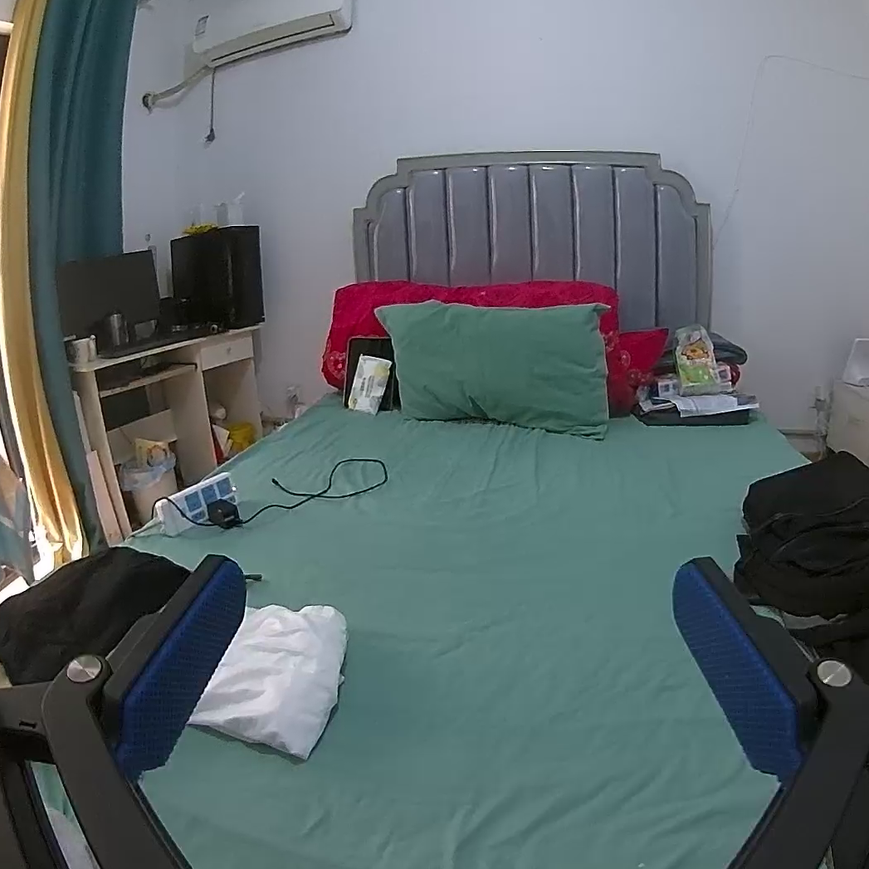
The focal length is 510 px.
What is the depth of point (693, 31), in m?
1.580
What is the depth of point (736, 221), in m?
1.824
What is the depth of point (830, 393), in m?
1.944
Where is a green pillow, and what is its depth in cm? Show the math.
Location: (521, 367)
Endpoints: (395, 367), (605, 371)
Size in the image = √((605 − 395)² + (371 − 367)²) = 210 px
True size ≈ 63.1 cm
Distance from the camera = focal length × true size / size in the image = 510 × 63.1 / 210 = 153.2 cm
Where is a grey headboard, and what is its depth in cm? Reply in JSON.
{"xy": [618, 221], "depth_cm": 185.9}
